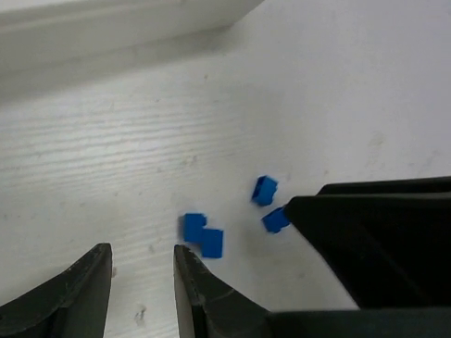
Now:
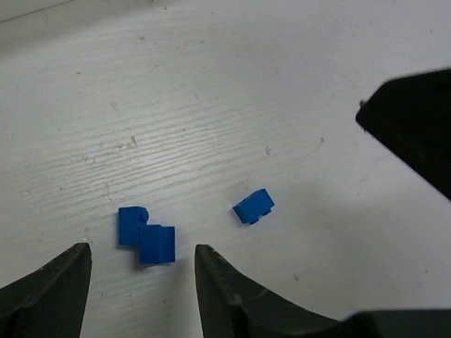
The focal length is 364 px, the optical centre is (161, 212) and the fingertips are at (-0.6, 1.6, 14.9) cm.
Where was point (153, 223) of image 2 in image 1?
[209, 227]
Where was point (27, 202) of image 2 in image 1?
[114, 203]
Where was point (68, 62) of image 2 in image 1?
[149, 91]
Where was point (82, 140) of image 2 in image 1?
[157, 155]
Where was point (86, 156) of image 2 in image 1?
[160, 168]
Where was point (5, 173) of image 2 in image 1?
[98, 178]
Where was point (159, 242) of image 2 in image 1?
[213, 242]
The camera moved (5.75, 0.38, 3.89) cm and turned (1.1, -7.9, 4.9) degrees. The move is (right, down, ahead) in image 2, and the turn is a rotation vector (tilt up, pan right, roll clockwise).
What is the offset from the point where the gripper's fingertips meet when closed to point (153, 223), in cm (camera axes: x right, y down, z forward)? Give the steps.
In image 1: (209, 227)
Lens distortion: small
Corrected for the turn = (209, 227) rotated by (-1.1, 7.9, -4.9) degrees = (263, 228)
Parallax in x = 263 − 153 = 110 px
Pixels from centre = 263 − 161 = 102 px
Depth = (focal length × move right − pixels from centre × move ahead) / parallax = (364 × 5.75 − 102 × 3.89) / 110 = (2093 − 396.78) / 110 = 1696.22 / 110 = 15.4 cm
Right of the camera = (x − centre x) × depth / focal length = (153 − 161) × 15.4 / 364 = -0.3 cm
Down from the camera = (y − centre y) × depth / focal length = (223 − 212) × 15.4 / 364 = 0.5 cm
Offset = (right, down, depth) − fingertips = (-0.3, 0.5, 15.4) − (-0.6, 1.6, 14.9) = (0.3, -1.1, 0.5) cm
Would the fingertips close on that exact spot? maybe
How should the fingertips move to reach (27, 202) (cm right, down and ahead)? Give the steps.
In image 1: (114, 203)
Lens distortion: small
Corrected for the turn = (114, 203) rotated by (-1.1, 7.9, -4.9) degrees = (164, 212)
Parallax in x = 164 − 27 = 137 px
Pixels from centre = 164 − 161 = 3 px
Depth = (focal length × move right − pixels from centre × move ahead) / parallax = (364 × 5.75 − 3 × 3.89) / 137 = (2093 − 11.67) / 137 = 2081.33 / 137 = 15.2 cm
Right of the camera = (x − centre x) × depth / focal length = (27 − 161) × 15.2 / 364 = -5.6 cm
Down from the camera = (y − centre y) × depth / focal length = (202 − 212) × 15.2 / 364 = -0.4 cm
Offset = (right, down, depth) − fingertips = (-5.6, -0.4, 15.2) − (-0.6, 1.6, 14.9) = (-5.0, -2.0, 0.3) cm
Would the fingertips close on that exact spot? no
